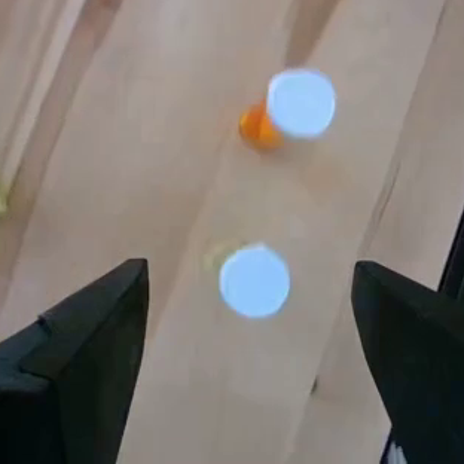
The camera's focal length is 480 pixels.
The white-capped bottle at <255, 283> measures 3 centimeters across.
The camera sees the orange bottle at <295, 106> at a depth of 19 centimeters.
The estimated depth of the white-capped bottle at <255, 283> from the camera is 18 centimeters.
